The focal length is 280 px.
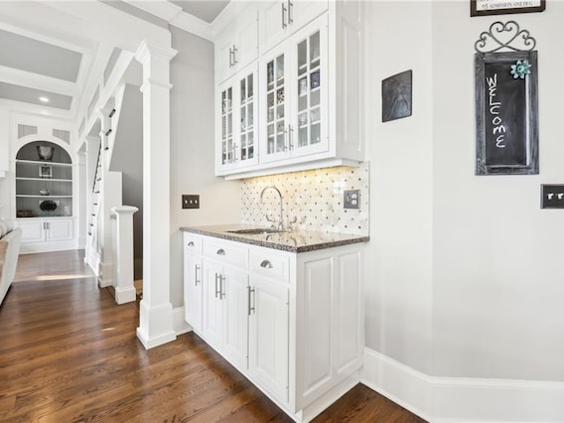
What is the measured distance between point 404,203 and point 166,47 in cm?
217

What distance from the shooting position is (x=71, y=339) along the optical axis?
220 centimetres

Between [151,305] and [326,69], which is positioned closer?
[326,69]

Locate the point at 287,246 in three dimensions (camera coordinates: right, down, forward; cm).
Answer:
(2, 17, 135)

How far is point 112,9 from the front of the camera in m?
1.98

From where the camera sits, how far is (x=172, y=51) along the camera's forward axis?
2228 millimetres

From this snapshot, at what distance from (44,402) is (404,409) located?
2.00 m

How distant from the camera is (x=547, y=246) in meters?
1.43

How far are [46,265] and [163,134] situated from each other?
4321mm

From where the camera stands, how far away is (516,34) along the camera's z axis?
4.71 ft

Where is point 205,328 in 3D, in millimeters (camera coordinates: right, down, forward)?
(-576, 868, 2029)

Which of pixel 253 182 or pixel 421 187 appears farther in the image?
pixel 253 182

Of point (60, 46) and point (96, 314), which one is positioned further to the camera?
point (60, 46)

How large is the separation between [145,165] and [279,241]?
1424 mm

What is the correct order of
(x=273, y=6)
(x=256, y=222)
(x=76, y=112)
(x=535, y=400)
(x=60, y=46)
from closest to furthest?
(x=535, y=400) → (x=273, y=6) → (x=256, y=222) → (x=60, y=46) → (x=76, y=112)

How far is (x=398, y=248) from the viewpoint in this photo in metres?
1.63

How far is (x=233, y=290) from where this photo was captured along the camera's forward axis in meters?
1.74

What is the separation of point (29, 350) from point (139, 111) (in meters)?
2.58

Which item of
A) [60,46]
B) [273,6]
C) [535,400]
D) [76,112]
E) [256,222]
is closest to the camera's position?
[535,400]

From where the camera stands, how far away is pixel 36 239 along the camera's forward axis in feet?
19.2

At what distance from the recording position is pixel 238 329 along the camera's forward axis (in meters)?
1.70

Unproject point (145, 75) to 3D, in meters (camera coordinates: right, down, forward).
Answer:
(-1.11, -1.10, 2.20)

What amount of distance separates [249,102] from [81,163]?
6258mm
